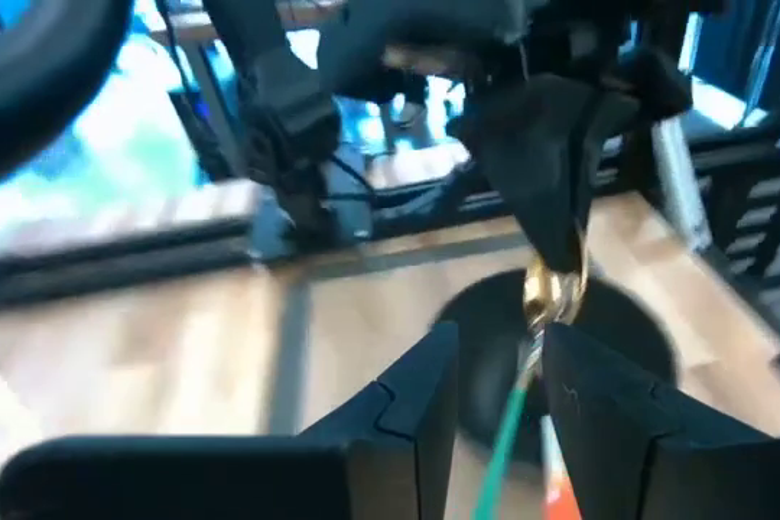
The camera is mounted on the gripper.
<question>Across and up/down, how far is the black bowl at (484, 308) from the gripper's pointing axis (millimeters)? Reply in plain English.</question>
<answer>The sideways and vertical offset from the gripper's axis to the black bowl at (484, 308) is 6 mm to the right and 92 mm down.</answer>
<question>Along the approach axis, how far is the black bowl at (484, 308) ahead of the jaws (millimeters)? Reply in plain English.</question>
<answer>In the pointing direction, the distance still to close between the jaws and the black bowl at (484, 308) is 215 mm.</answer>
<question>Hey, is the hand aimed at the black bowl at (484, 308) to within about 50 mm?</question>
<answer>No</answer>
